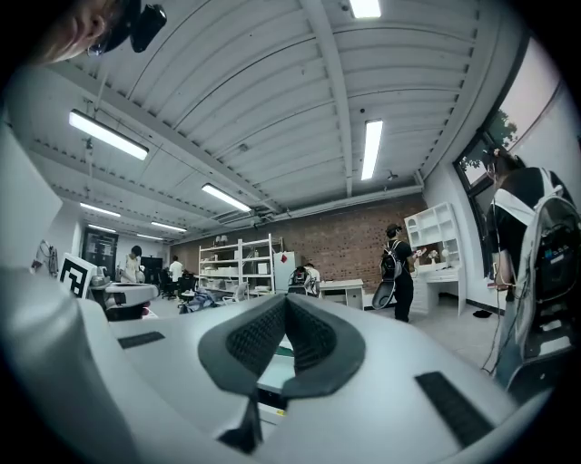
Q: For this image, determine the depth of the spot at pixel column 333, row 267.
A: roughly 3.20 meters
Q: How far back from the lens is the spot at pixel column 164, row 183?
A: roughly 2.24 meters
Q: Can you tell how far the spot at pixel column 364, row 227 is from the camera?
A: roughly 3.11 meters
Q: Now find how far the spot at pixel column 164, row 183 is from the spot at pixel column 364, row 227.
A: roughly 4.64 meters
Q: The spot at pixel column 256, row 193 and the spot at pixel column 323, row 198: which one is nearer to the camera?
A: the spot at pixel column 256, row 193
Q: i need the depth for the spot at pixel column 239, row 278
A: roughly 3.46 meters
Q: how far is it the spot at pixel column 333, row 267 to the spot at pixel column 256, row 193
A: roughly 2.52 meters
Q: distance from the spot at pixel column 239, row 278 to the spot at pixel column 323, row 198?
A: roughly 3.15 meters
